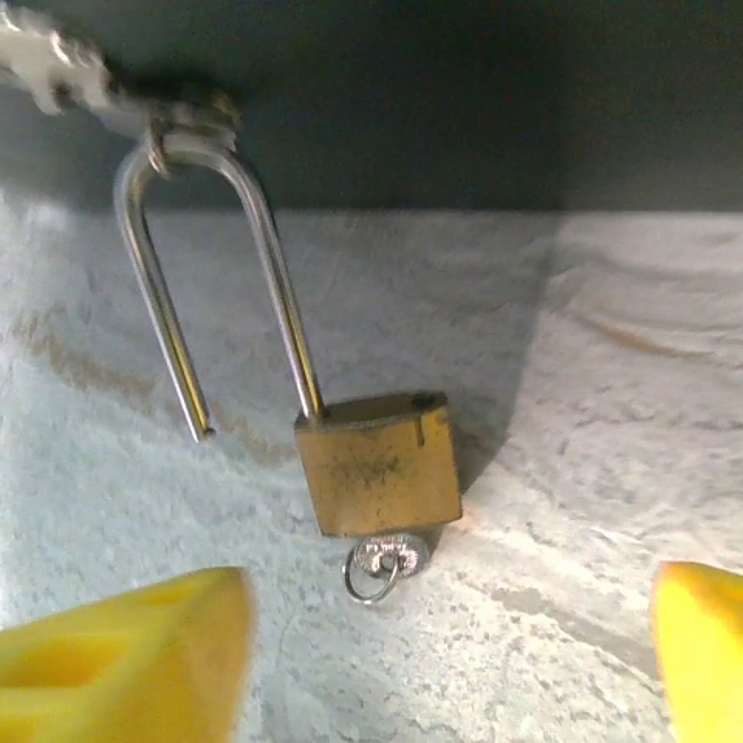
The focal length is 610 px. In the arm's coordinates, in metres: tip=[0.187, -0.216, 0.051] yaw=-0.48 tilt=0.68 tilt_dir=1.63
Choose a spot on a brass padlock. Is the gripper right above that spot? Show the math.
Brass padlock: at (380, 465)
Where the gripper would land: (513, 562)
Error right in the image ≈ -0.020 m
Error up in the image ≈ 0.020 m
Image right, in the arm's axes = (cos(yaw), sin(yaw)) = (cos(-0.48), sin(-0.48)) = (0.887, -0.462)
Image up, in the arm's axes = (-sin(yaw), cos(yaw)) = (0.462, 0.887)
Move = error right * image right + error up * image up = -0.020 * (0.887, -0.462) + 0.020 * (0.462, 0.887) = (-0.009, 0.027) m
Target = tip + move = (0.187, -0.216) + (-0.009, 0.027) = (0.178, -0.189) m
Distance to move = sqrt((-0.009)^2 + 0.027^2) = 0.028 m
Lined up (within 0.02 m)? 0.028 >= 0.02, so no
